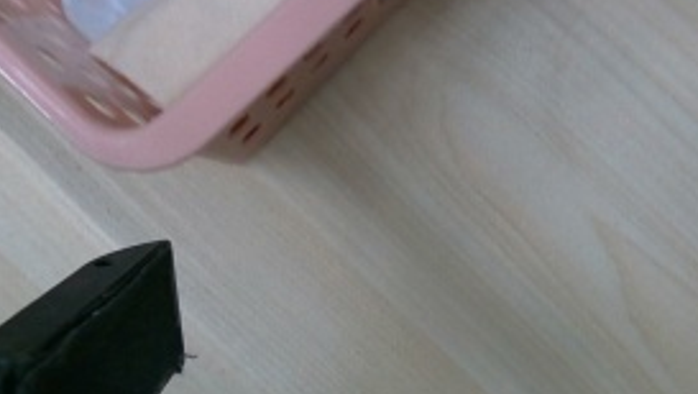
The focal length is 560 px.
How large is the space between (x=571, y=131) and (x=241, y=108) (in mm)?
123

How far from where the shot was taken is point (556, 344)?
0.18 meters

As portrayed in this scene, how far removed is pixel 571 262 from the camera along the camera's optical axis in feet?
0.61

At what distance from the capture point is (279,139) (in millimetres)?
198

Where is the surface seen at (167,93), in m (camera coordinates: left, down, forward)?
(0.040, -0.023, 0.129)

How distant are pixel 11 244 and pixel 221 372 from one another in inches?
3.43

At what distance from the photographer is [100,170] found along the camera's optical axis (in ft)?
0.67

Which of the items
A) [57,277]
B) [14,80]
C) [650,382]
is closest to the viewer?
[14,80]

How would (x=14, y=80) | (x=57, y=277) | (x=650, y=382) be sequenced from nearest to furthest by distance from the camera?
(x=14, y=80) < (x=650, y=382) < (x=57, y=277)

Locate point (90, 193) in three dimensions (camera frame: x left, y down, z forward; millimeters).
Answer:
(90, -1, 204)

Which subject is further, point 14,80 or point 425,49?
point 425,49

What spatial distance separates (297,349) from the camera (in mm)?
193

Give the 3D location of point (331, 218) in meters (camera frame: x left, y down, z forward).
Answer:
(0.006, 0.008, 0.195)

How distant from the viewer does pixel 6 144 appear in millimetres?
208

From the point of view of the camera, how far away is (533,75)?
19.1cm

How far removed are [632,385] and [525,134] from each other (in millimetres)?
94

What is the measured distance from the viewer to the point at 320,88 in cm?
19.8

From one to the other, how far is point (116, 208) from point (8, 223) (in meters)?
0.04

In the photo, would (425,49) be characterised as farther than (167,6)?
Yes

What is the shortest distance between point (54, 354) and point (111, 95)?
0.10 metres

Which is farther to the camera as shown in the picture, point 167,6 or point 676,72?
point 676,72

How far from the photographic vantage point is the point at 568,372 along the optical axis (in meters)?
0.18
